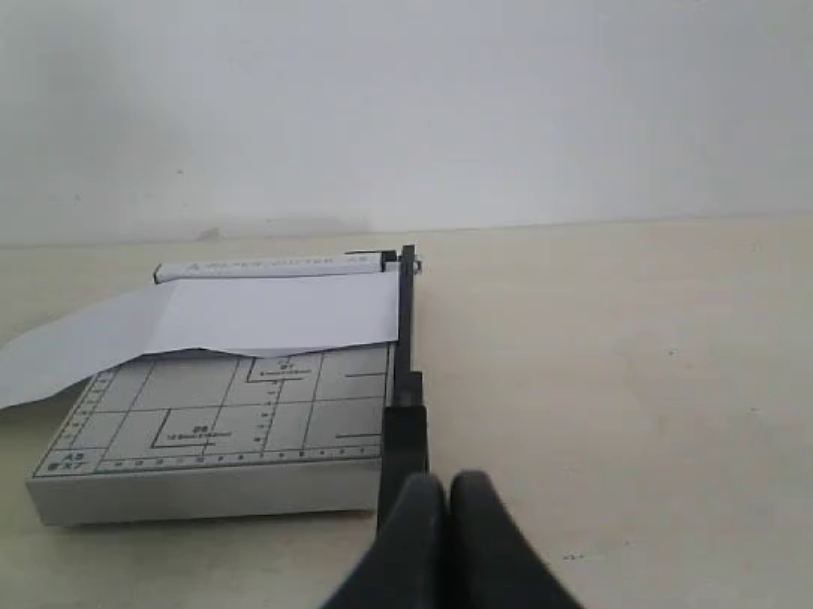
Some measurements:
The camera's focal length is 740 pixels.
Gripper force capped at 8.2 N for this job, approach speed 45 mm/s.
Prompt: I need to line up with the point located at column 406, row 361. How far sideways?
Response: 0.8 in to the left, roughly.

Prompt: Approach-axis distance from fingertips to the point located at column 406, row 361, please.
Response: Approx. 12.1 in.

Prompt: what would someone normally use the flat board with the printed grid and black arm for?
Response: Cutting paper to size

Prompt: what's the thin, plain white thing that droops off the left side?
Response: It's a sheet of paper.

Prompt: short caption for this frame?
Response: Paper trimmer on a pale tabletop

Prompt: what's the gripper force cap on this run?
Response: The gripper force cap is 8.2 N.

